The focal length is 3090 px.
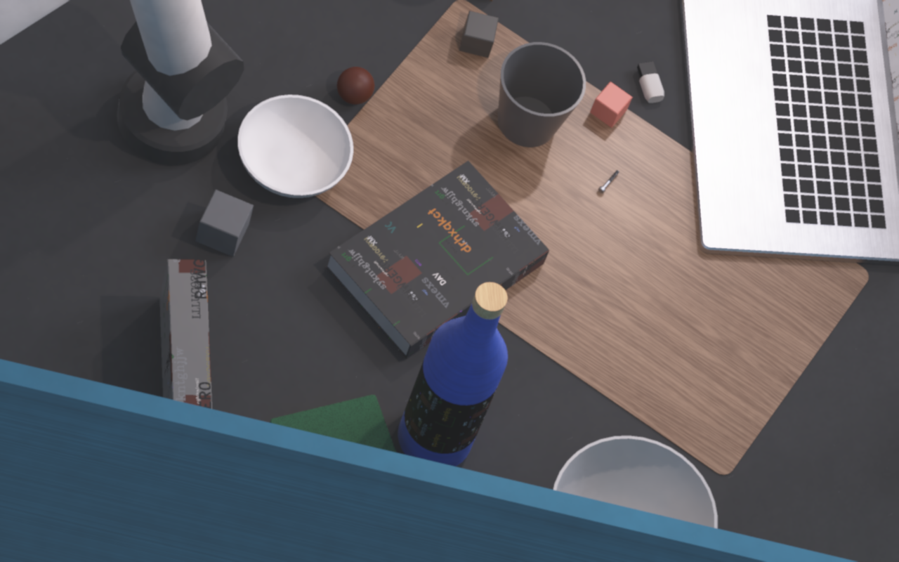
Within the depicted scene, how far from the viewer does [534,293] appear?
320.8 cm

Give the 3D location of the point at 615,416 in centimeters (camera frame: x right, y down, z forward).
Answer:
(17.0, 13.9, 315.8)

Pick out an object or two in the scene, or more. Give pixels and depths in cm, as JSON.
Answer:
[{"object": "plug", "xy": [650, 82], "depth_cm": 334.1}, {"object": "book", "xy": [435, 257], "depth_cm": 317.2}]

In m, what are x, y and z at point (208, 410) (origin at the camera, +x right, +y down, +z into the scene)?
(-0.204, 0.110, 2.620)

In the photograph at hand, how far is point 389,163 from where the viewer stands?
3.251 m

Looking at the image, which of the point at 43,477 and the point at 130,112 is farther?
the point at 130,112

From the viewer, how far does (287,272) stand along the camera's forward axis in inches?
124.79

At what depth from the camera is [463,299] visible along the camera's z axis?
315.5 centimetres

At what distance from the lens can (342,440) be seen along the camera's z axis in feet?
8.624

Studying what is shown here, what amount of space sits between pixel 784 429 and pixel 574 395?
22.1 centimetres

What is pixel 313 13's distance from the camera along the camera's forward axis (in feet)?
10.911

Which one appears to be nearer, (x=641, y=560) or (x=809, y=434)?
(x=641, y=560)

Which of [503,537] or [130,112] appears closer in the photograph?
[503,537]

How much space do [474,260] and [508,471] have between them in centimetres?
22.6

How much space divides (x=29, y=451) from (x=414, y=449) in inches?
19.50

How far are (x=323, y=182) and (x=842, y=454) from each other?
606 millimetres

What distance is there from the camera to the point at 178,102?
3089 millimetres

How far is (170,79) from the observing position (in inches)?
121.45
